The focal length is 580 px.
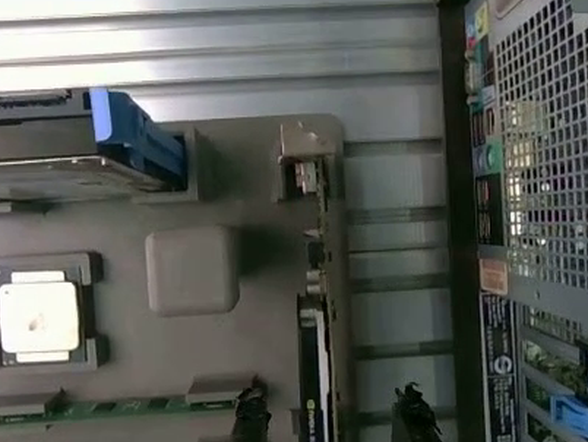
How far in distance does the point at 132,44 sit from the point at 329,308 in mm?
194

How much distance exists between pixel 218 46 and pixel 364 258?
0.488 ft

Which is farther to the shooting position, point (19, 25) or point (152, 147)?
point (19, 25)

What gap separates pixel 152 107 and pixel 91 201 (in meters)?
0.064

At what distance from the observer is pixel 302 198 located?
32.9 centimetres

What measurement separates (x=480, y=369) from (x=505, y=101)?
0.488 ft

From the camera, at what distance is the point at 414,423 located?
5.16 inches

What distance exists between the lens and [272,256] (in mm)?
329

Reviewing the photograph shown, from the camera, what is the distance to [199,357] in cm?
32.7

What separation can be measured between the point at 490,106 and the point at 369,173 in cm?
7.8

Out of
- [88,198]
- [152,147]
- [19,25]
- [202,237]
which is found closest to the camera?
[202,237]

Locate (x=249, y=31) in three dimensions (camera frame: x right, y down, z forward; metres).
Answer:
(-0.026, -0.109, 0.336)

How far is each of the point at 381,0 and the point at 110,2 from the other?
0.510ft

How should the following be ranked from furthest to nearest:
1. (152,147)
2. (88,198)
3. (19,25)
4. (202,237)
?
1. (19,25)
2. (88,198)
3. (152,147)
4. (202,237)

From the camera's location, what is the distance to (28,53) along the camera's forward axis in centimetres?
33.5

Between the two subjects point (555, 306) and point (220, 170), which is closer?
point (555, 306)

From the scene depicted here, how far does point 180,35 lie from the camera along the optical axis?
1.100 ft

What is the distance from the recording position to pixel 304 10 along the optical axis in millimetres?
336

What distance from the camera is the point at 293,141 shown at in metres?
0.209

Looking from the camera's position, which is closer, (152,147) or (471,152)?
(152,147)

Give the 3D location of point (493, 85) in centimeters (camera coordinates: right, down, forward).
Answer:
(9.8, -6.6, 28.3)

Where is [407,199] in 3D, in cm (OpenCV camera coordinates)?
(6.6, -1.2, 33.6)

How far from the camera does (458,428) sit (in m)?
0.326
